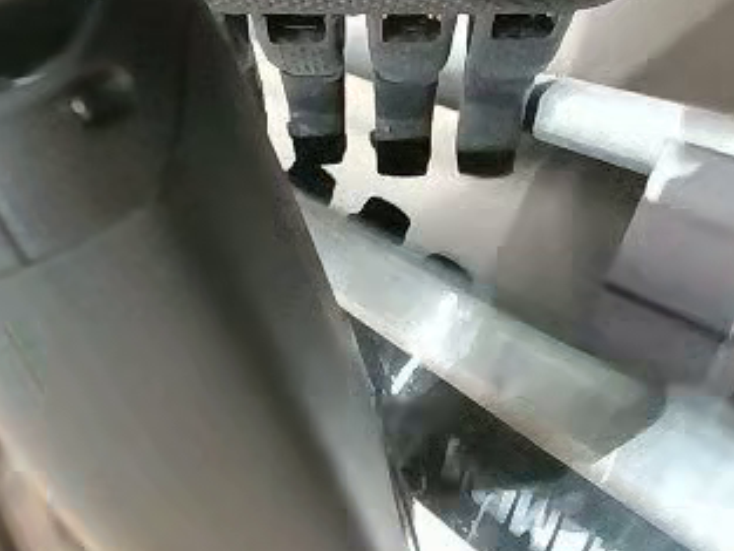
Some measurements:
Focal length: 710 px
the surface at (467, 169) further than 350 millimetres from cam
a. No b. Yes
a

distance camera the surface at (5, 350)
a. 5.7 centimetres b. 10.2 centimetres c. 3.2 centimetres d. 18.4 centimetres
a

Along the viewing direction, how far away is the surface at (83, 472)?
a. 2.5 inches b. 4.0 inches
a

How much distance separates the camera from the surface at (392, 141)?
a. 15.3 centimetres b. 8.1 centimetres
a

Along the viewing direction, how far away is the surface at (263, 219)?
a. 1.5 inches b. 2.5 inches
b

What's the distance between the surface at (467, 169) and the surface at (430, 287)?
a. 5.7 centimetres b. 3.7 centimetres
b

